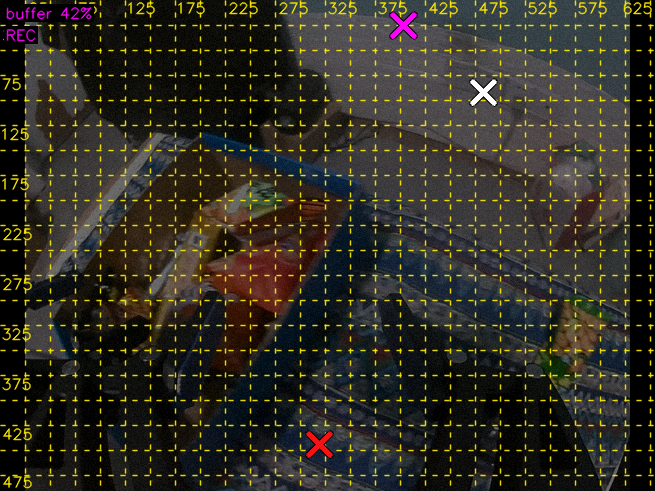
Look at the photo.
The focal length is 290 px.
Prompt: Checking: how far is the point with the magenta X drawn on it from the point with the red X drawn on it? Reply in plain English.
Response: Approximately 33.4 inches.

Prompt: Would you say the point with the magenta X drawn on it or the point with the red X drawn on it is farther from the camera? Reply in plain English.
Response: The point with the magenta X drawn on it lies farther out.

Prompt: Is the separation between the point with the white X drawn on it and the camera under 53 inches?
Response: yes

